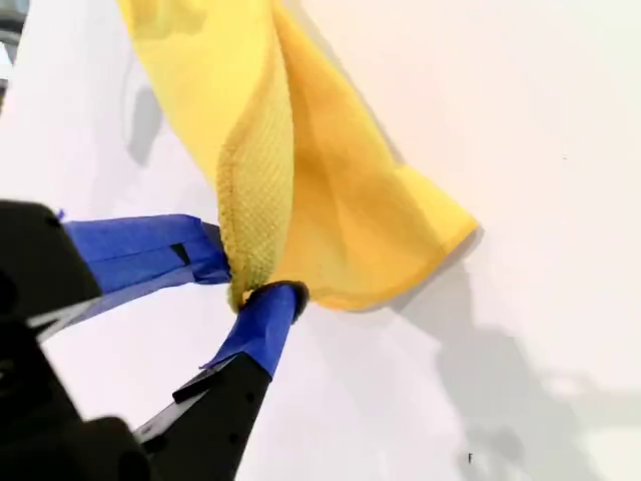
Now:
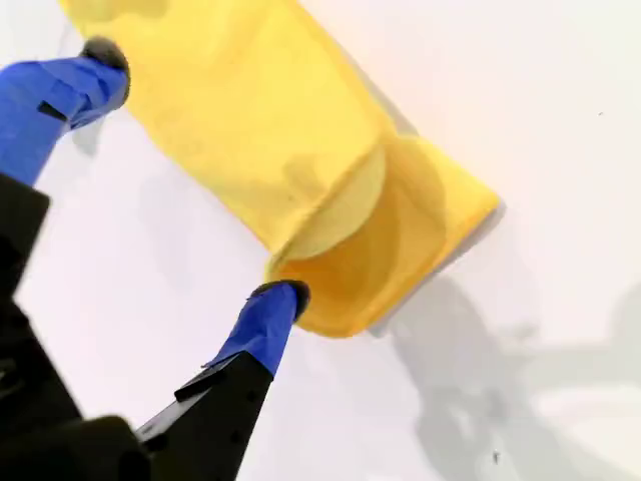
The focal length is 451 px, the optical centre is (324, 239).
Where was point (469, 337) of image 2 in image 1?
[454, 349]
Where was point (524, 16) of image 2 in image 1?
[513, 78]
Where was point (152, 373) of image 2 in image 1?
[180, 364]
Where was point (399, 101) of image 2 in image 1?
[406, 141]
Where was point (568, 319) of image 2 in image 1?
[540, 339]
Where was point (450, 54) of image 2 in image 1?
[451, 105]
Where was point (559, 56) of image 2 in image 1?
[540, 113]
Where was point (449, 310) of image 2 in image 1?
[439, 324]
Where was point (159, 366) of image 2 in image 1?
[186, 358]
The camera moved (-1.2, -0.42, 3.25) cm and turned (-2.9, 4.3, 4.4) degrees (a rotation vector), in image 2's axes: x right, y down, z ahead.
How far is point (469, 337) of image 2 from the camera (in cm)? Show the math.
Same point in image 1: (454, 349)
Lens distortion: small
With the camera's turn undone = (454, 349) rotated by (2.9, -4.3, -4.4) degrees = (424, 315)
Shift in x = 424 - 469 = -45 px
Pixels from centre = 424 - 324 = 100 px
Depth = (focal length * move right - pixels from centre * move ahead) / shift = (451 * (-1.2) - 100 * 3.25) / (-45) = (-541.2 - 325) / (-45) = -866.2 / (-45) = 19.2 cm
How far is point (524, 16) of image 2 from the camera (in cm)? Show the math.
Same point in image 1: (513, 78)
Lens distortion: small
With the camera's turn undone = (513, 78) rotated by (2.9, -4.3, -4.4) degrees = (464, 44)
Shift in x = 464 - 524 = -60 px
Pixels from centre = 464 - 324 = 140 px
Depth = (focal length * move right - pixels from centre * move ahead) / shift = (451 * (-1.2) - 140 * 3.25) / (-60) = (-541.2 - 455) / (-60) = -996.2 / (-60) = 16.6 cm
